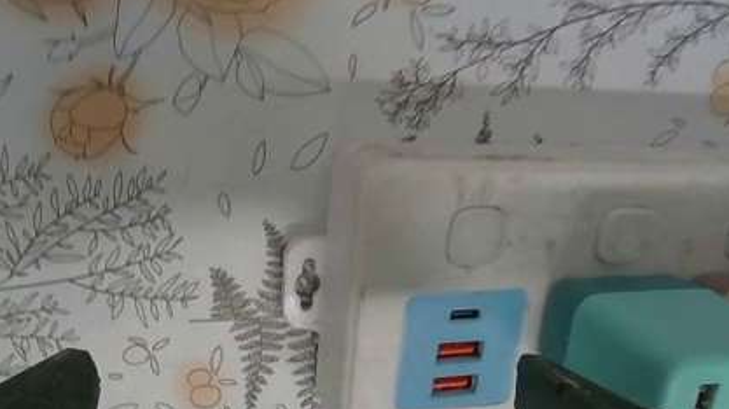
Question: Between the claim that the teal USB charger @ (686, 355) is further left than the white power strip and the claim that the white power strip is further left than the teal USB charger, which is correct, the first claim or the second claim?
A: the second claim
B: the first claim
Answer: A: the second claim

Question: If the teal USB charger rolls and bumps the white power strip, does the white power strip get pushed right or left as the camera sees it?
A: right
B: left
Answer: B: left

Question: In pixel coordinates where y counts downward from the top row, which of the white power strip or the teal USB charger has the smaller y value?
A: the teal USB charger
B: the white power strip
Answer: B: the white power strip

